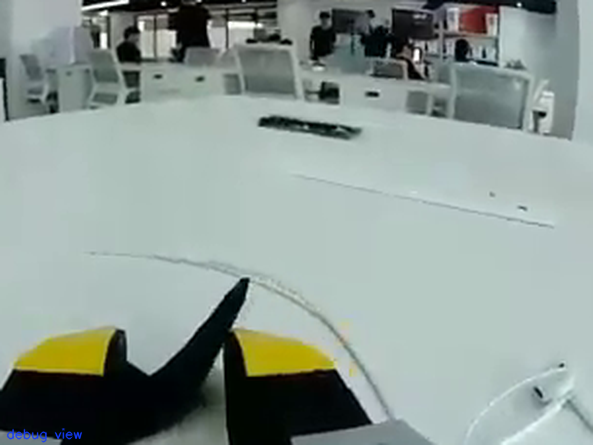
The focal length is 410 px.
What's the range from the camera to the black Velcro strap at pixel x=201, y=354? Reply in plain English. Estimated at 137mm.
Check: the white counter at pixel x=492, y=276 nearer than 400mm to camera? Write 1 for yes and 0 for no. 1
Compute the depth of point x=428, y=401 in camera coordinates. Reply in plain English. Its depth is about 128mm.
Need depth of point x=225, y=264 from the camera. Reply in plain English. Looks like 207mm.
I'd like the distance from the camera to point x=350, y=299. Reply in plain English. Somewhere near 188mm.
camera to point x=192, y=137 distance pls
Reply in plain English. 495mm.
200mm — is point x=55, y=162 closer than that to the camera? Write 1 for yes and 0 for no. 0
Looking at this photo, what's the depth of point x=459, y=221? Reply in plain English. Depth: 286mm.
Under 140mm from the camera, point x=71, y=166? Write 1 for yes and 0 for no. 0
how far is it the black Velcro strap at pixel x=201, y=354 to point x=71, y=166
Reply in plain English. 289mm
